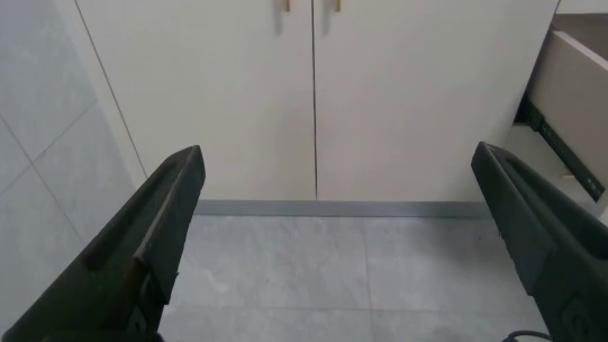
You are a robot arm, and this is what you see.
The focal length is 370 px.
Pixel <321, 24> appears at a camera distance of 65cm.
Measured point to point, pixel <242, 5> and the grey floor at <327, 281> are 63cm apart.
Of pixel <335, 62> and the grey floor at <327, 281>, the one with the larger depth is the grey floor at <327, 281>.
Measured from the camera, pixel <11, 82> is 57cm away.
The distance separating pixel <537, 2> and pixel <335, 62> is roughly 36cm.
